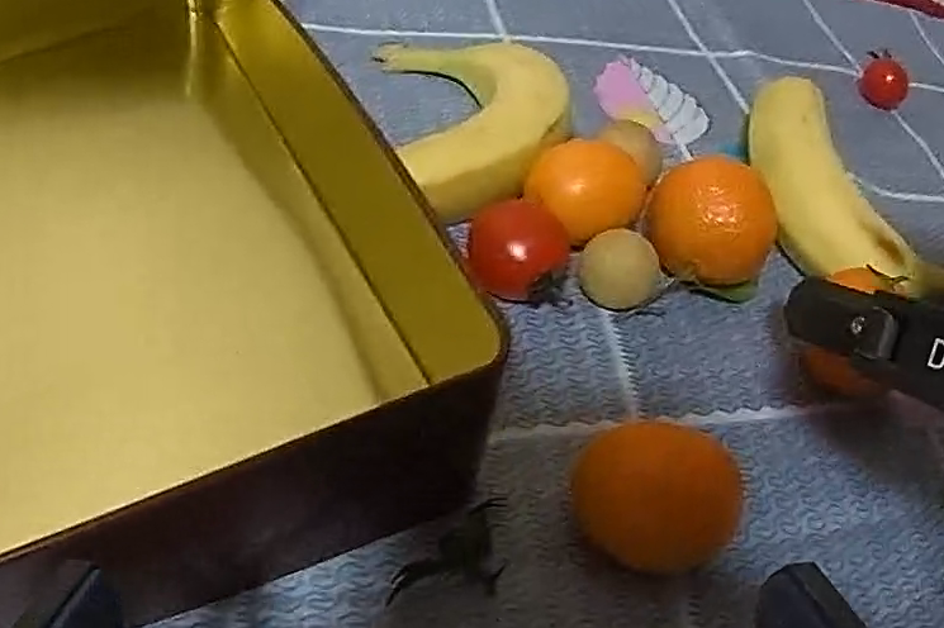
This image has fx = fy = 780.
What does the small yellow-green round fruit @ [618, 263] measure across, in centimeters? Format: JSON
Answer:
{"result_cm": 2.4}
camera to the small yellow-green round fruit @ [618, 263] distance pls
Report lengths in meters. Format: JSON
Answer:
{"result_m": 0.224}
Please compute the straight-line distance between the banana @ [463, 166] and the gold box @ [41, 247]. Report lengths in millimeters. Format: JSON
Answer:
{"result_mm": 140}
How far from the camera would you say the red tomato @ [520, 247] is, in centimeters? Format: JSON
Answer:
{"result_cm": 22.0}
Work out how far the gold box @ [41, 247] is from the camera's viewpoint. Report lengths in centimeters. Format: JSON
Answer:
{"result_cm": 23.0}
